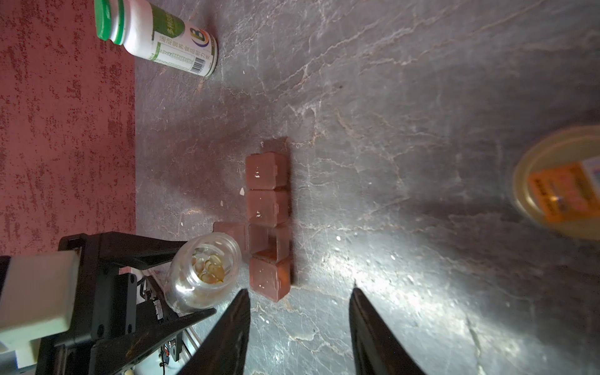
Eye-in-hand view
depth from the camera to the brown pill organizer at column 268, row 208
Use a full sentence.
Along the camera's viewing axis, the brown pill organizer at column 268, row 208 is 0.173 metres out.
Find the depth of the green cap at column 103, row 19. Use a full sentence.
The camera is separated from the green cap at column 103, row 19 by 0.187 metres.
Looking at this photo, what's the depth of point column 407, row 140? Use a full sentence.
Point column 407, row 140 lies at roughly 0.123 metres from the camera.
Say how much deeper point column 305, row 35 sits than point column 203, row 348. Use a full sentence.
Behind point column 203, row 348, at a greater camera distance, sits point column 305, row 35, by 0.106 metres.
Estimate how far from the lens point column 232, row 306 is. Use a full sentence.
Measured from the camera, point column 232, row 306 is 0.081 metres away.
